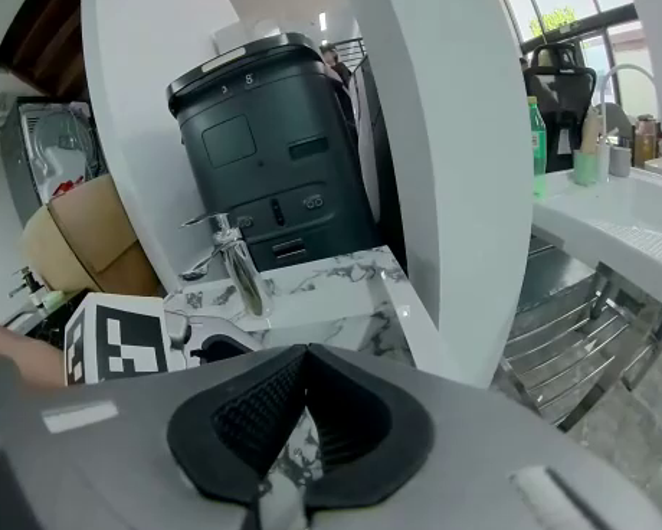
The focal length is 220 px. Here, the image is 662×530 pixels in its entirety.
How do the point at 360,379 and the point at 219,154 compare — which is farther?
the point at 219,154

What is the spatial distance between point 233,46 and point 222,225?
180.6 centimetres

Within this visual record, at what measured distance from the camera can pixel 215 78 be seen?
426 millimetres

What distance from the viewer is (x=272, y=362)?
0.089 metres

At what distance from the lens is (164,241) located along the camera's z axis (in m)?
0.629

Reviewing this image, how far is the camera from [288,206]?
0.633 m

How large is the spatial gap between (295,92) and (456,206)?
1.680ft

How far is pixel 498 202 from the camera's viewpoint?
0.326 m

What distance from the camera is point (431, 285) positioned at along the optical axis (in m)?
0.454

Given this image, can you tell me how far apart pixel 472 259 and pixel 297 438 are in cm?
42.2

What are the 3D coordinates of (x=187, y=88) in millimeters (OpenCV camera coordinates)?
(-399, -493, 419)

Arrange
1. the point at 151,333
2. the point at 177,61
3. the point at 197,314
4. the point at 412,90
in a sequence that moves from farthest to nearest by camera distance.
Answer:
the point at 177,61 → the point at 197,314 → the point at 412,90 → the point at 151,333

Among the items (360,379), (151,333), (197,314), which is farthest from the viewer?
(197,314)

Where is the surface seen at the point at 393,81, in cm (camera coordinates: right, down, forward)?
(12.3, -33.2, 31.4)

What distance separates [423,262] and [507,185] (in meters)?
0.231

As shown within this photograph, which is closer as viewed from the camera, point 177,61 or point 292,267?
point 292,267

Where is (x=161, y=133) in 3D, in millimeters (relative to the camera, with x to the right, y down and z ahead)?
(-655, -504, 608)

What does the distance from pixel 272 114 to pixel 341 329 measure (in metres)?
0.573

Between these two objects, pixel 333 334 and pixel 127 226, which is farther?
pixel 127 226

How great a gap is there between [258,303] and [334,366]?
0.888 ft

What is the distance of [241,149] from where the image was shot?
1.781 ft

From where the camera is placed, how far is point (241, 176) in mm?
581

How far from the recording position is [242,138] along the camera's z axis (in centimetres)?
52.9
